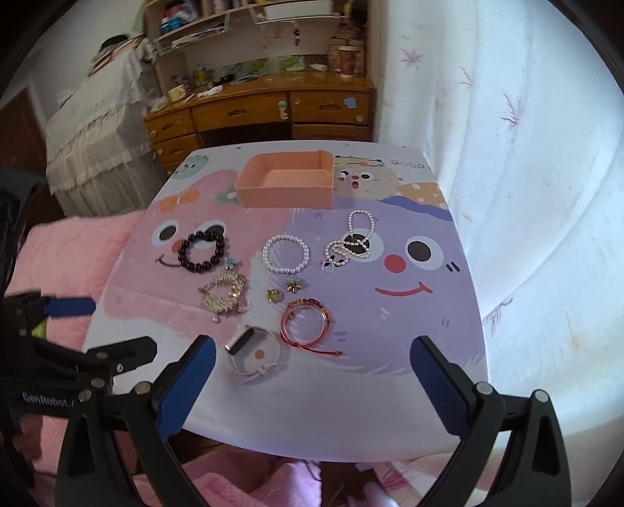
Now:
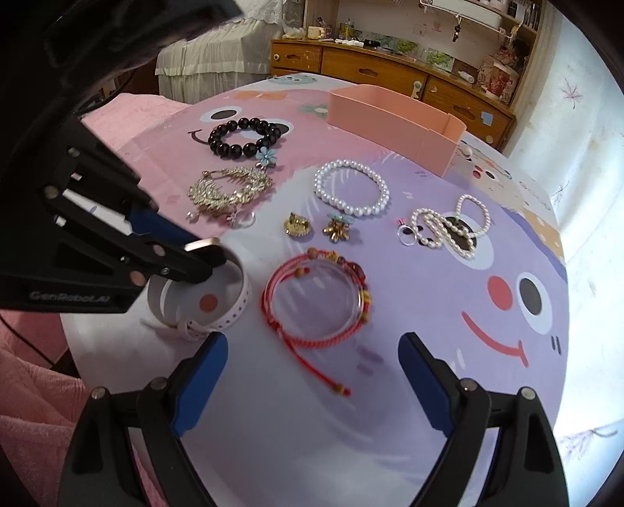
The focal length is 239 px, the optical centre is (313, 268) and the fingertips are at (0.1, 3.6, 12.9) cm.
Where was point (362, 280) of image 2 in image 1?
[318, 304]
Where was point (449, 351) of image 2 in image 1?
[377, 311]
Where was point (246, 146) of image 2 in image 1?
[211, 259]
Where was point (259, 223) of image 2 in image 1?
[253, 303]
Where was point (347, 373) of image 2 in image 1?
[336, 345]
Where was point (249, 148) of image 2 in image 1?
[214, 259]
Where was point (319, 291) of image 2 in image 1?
[303, 319]
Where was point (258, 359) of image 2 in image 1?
[298, 362]
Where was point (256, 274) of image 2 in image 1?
[272, 328]
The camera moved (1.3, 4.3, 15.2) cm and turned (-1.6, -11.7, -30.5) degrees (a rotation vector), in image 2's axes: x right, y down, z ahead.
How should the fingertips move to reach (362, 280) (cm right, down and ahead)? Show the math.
Same point in image 1: (318, 304)
Lens distortion: small
Corrected for the turn = (318, 304) rotated by (1.6, 11.7, 30.5) degrees = (348, 308)
Disparity in y = 308 - 280 = 28 px
Pixels from centre = 308 - 268 = 40 px
Depth = (focal length * move down - pixels from centre * move ahead) / disparity = (239 * 4.3 - 40 * 15.2) / 28 = (1027.7 - 608) / 28 = 419.7 / 28 = 15.0 cm
Right of the camera = (x - centre x) * depth / focal length = (362 - 313) * 15.0 / 239 = 3.1 cm
Down from the camera = (y - centre y) * depth / focal length = (280 - 268) * 15.0 / 239 = 0.8 cm
From the fingertips = (right, down, depth) - fingertips = (3.1, 0.8, 15.0) - (0.1, 3.6, 12.9) = (3.0, -2.8, 2.1) cm
Between the fingers? no
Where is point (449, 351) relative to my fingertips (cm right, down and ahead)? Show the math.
Same point in image 1: (377, 311)
Lens distortion: too large to triangulate
Depth by eye ~ 13.1 cm
Right of the camera ~ 8.9 cm
Down from the camera ~ 5.4 cm
From the fingertips = (right, down, depth) - fingertips = (8.9, 5.4, 13.1) - (0.1, 3.6, 12.9) = (8.8, 1.8, 0.2) cm
Between the fingers? no
